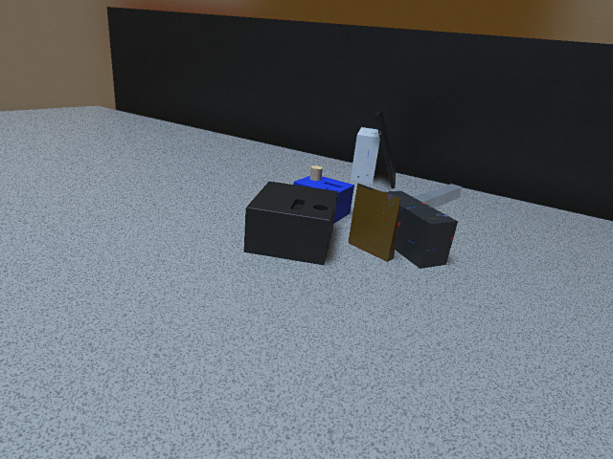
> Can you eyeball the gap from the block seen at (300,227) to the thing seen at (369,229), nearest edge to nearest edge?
Around 0.022 m
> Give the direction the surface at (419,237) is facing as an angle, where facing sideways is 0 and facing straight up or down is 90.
Around 0°
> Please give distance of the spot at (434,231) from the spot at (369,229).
Around 0.074 m
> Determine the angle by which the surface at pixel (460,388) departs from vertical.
Around 90°
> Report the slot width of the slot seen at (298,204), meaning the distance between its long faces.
Around 0.012 m
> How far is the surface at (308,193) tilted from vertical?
Around 90°
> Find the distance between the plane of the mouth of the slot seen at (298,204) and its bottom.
Around 0.006 m
